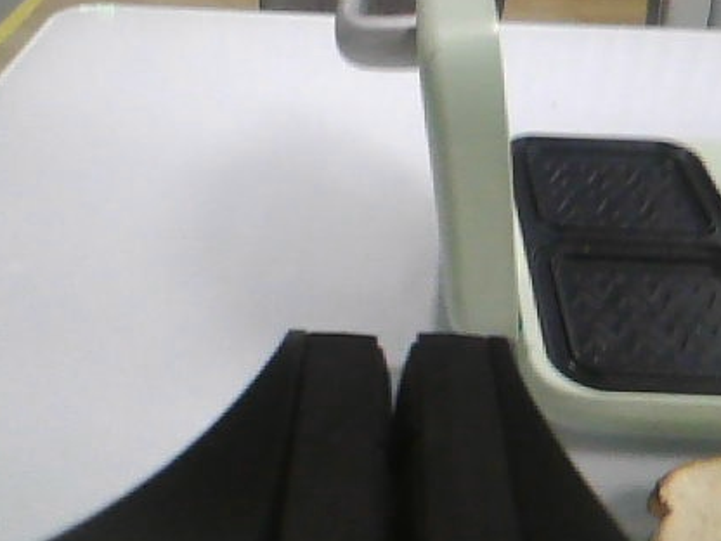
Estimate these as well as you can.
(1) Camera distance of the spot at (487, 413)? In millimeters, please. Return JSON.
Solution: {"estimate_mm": 97}
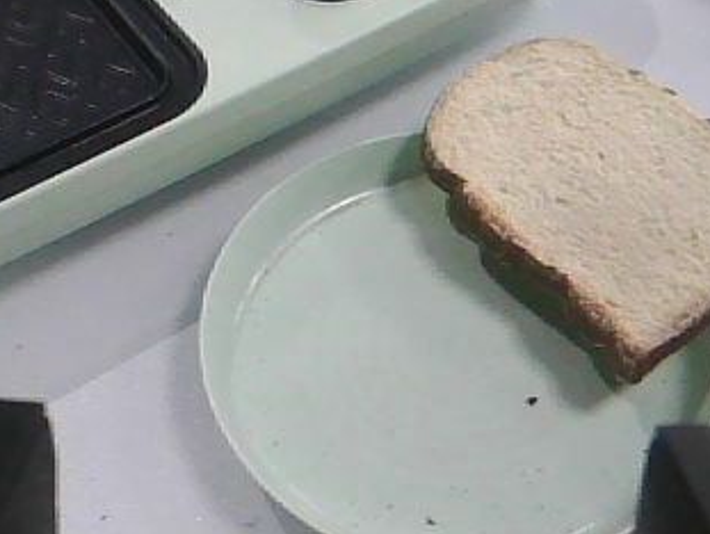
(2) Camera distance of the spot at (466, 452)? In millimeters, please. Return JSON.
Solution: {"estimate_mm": 387}
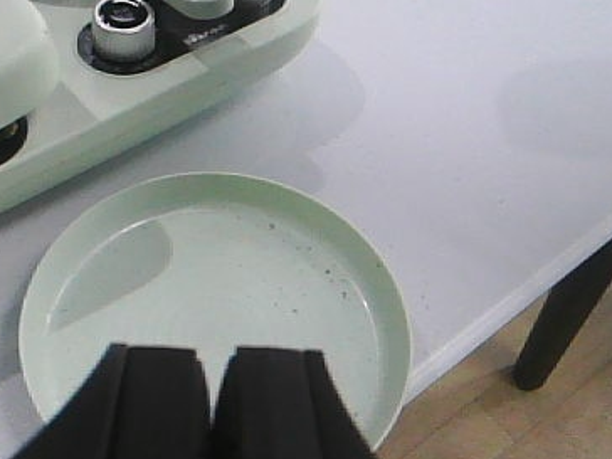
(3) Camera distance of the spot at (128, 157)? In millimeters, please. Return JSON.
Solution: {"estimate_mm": 467}
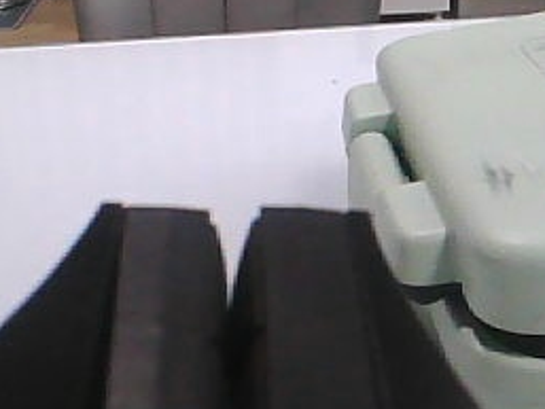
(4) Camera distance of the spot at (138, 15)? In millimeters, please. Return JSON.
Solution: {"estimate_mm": 1574}
